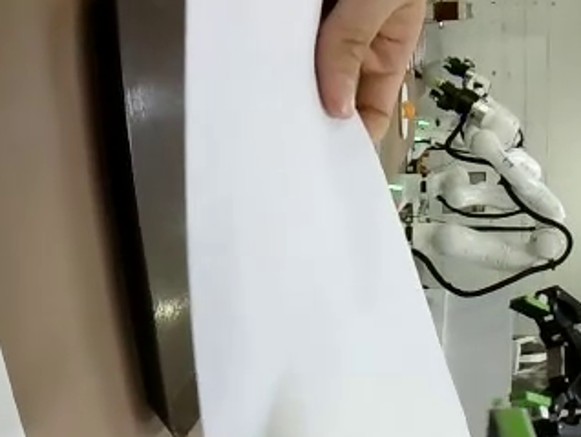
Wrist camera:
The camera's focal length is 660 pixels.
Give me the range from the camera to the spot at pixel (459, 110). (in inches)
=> 95.0
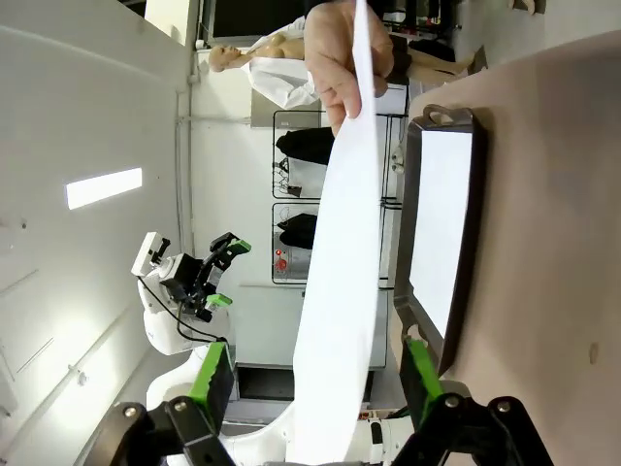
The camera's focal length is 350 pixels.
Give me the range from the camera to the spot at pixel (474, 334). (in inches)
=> 13.9
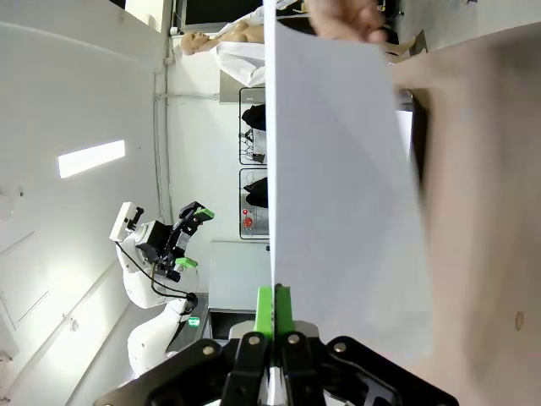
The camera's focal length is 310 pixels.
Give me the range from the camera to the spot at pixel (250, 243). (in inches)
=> 169.8
